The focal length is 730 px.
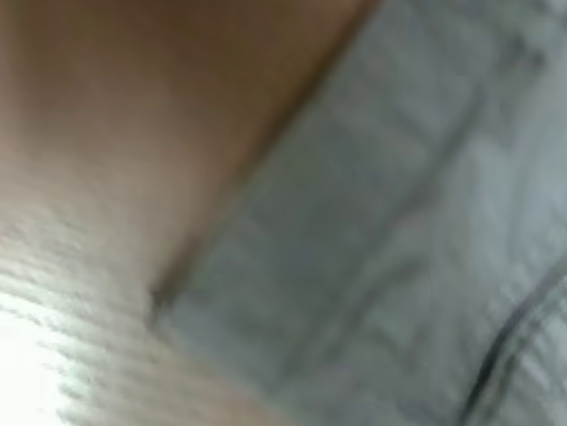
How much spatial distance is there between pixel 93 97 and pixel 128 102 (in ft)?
0.034

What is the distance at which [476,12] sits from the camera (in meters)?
0.229

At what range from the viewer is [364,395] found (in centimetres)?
24.3

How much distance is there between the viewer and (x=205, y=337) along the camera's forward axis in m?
0.227

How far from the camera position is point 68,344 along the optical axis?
218 millimetres

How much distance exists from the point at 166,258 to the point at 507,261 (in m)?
0.111

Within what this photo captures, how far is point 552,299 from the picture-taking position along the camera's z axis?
0.252 meters

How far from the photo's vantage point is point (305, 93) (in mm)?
221

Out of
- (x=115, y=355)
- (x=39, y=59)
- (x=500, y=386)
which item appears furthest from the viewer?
(x=500, y=386)

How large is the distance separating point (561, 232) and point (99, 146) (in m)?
0.152

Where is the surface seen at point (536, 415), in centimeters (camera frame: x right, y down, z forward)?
(8.5, 6.9, 25.8)

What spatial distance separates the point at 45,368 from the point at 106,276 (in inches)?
1.34

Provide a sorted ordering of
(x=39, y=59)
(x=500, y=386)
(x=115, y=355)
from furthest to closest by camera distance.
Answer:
(x=500, y=386) → (x=115, y=355) → (x=39, y=59)

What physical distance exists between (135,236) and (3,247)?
0.039 meters

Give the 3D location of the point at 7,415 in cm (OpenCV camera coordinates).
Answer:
(-8.5, 6.2, 21.7)

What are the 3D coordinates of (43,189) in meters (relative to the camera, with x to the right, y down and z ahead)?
(-0.071, -0.007, 0.208)

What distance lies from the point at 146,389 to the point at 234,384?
0.091 ft

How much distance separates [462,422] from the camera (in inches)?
9.95

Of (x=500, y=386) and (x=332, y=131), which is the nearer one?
(x=332, y=131)

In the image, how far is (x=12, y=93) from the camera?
0.661ft

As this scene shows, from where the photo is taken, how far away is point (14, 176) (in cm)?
20.6

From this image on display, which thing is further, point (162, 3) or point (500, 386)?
point (500, 386)
